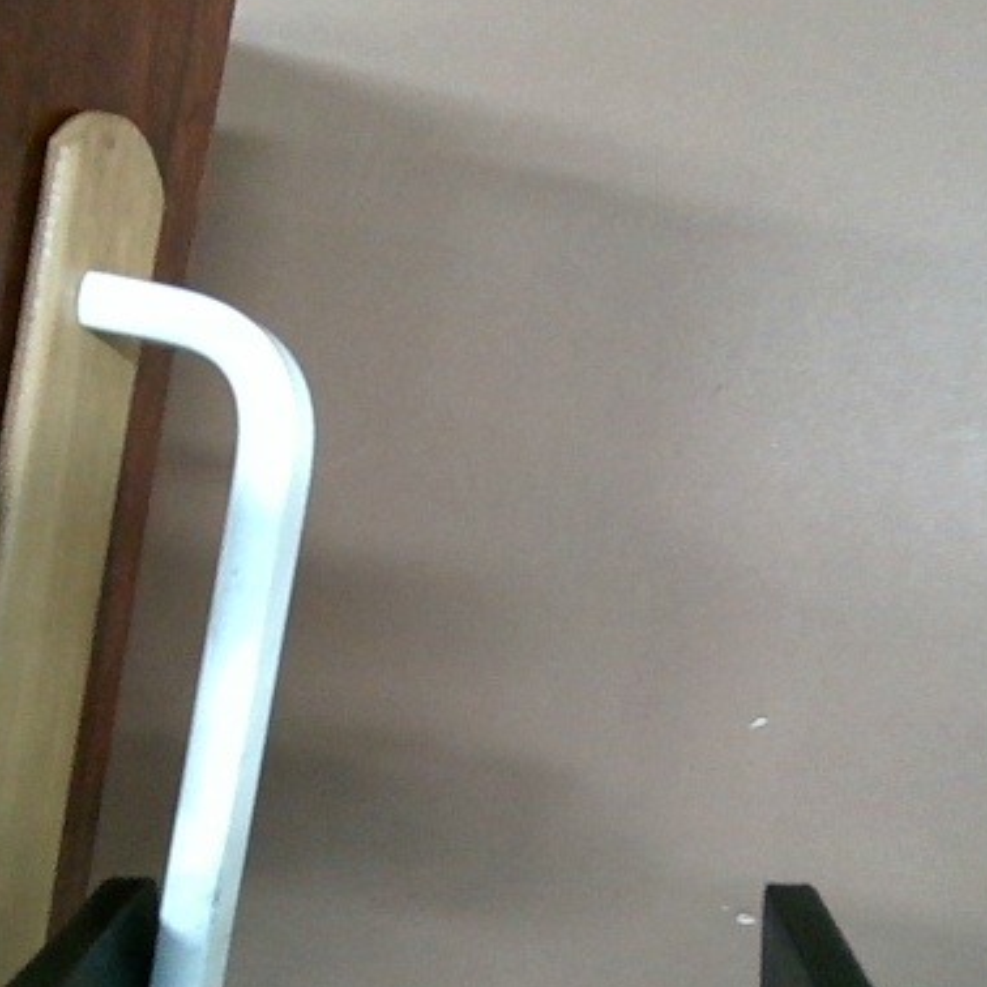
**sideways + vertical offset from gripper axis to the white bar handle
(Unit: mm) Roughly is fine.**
Left by 45 millimeters and up by 98 millimeters.

